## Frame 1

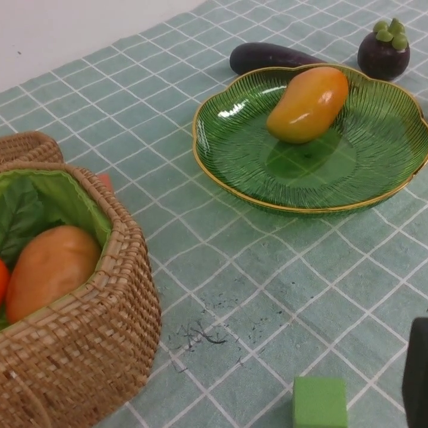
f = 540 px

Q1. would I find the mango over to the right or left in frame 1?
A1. Right.

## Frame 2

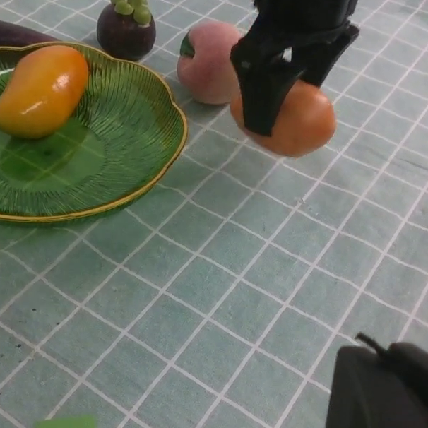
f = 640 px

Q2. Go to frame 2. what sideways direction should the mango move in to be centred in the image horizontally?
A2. Right.

